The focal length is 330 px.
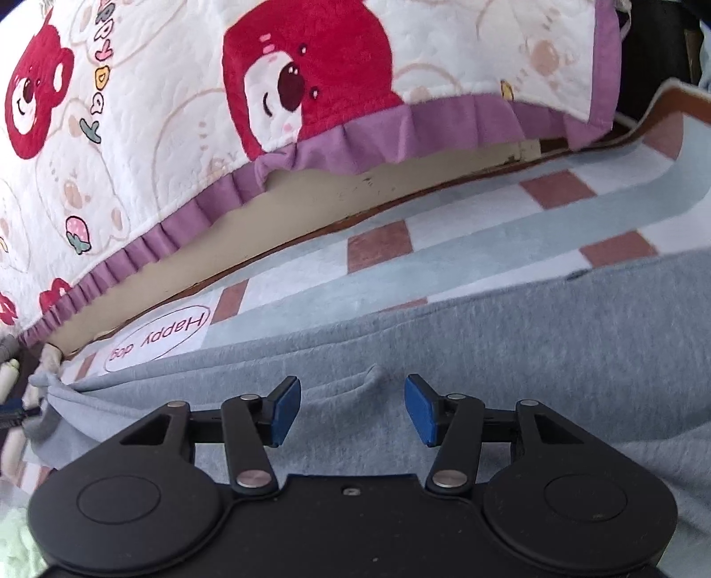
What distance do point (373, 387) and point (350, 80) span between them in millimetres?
230

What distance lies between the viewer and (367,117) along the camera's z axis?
23.0 centimetres

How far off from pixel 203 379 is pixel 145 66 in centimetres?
34.9

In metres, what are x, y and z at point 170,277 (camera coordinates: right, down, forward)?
(-0.274, -0.045, 0.455)

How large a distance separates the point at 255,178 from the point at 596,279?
0.344 meters

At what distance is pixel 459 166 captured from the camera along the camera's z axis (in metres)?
0.345

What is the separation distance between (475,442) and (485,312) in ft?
0.415

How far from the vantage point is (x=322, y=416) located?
18.6cm

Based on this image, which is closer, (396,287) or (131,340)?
(396,287)

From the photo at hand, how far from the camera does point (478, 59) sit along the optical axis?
209 millimetres

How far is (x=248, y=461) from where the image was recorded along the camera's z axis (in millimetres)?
62

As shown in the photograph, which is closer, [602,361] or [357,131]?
[602,361]

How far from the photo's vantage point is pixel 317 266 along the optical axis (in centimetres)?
35.2

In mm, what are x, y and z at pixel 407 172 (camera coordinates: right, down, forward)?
(65, -153, 355)

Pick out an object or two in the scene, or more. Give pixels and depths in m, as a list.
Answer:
- checked mat [444, 249]: 0.284 m
- white quilt [177, 111]: 0.287 m

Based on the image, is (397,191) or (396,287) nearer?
(396,287)

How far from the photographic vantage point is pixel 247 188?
360 mm

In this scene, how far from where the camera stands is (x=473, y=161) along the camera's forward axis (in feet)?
1.110
